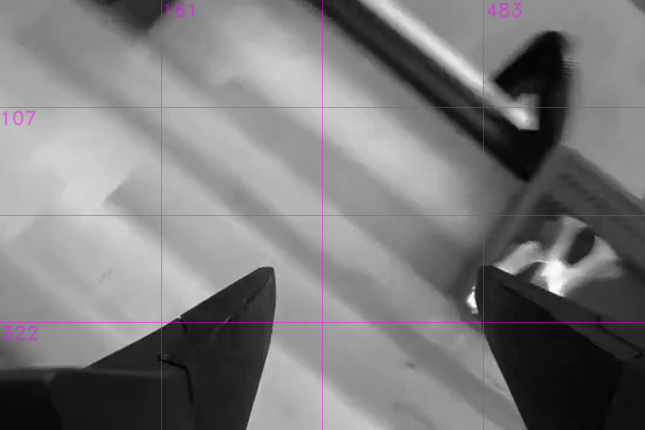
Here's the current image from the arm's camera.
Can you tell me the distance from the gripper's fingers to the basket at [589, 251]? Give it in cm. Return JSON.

{"value_cm": 21.2}

